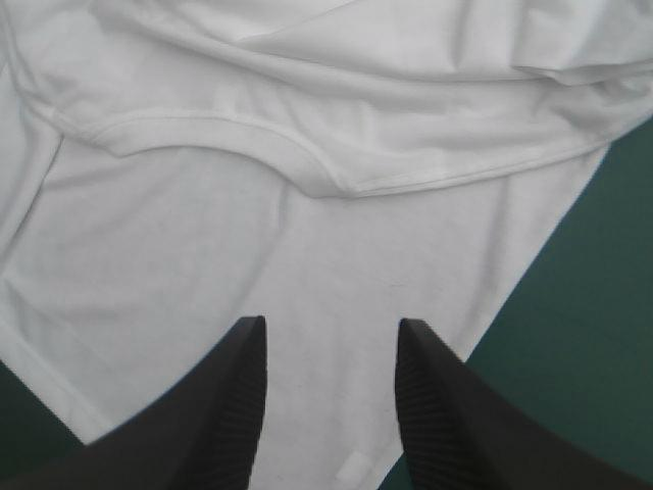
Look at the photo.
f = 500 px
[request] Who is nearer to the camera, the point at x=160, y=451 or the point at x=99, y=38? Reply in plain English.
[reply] Going with the point at x=160, y=451.
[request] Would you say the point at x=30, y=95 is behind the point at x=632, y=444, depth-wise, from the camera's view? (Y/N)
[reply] Y
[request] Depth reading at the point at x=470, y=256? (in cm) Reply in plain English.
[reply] It's 28.6 cm away.
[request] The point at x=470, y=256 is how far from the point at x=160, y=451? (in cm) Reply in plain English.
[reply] Roughly 24.3 cm.
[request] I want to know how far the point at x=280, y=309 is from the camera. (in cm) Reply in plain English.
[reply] 30.7 cm.
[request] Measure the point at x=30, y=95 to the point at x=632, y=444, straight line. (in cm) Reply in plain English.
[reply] Somewhere around 43.1 cm.
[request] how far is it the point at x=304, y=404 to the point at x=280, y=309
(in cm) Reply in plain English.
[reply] ~5.7 cm
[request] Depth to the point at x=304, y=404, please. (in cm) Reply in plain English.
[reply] Somewhere near 30.0 cm.
